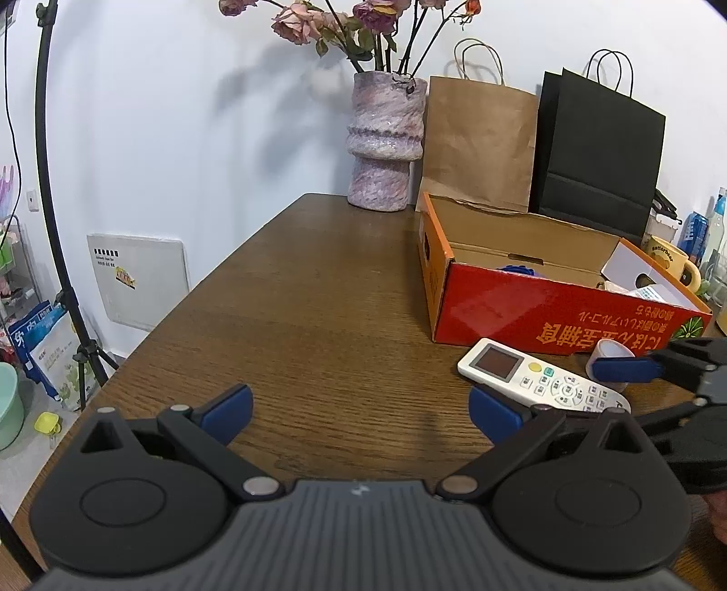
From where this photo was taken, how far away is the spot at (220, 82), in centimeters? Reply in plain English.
The estimated depth of the spot at (220, 82) from the camera is 57.3 cm.
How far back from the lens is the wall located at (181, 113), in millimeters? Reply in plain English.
The depth of the wall located at (181, 113) is 613 mm.
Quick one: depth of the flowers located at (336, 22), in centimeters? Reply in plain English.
The flowers located at (336, 22) has a depth from the camera of 43.3 cm.
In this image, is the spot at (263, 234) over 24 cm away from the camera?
Yes.
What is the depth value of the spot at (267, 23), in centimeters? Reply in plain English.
Looking through the camera, the spot at (267, 23) is about 49.9 cm away.
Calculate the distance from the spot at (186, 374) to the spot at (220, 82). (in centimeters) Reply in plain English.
The direct distance between the spot at (186, 374) and the spot at (220, 82) works out to 66.7 cm.
